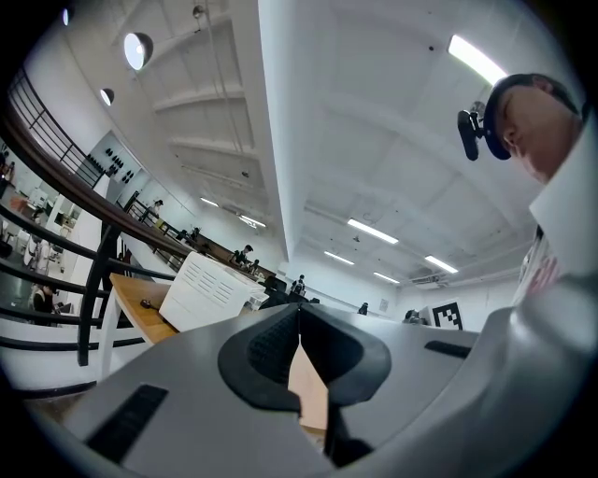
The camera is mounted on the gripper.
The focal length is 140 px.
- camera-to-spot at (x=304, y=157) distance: 2.30 m
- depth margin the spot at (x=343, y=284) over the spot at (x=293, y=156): 3.75 m
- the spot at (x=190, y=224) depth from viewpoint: 6.14 m
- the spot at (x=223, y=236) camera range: 5.95 m
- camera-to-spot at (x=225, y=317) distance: 0.37 m
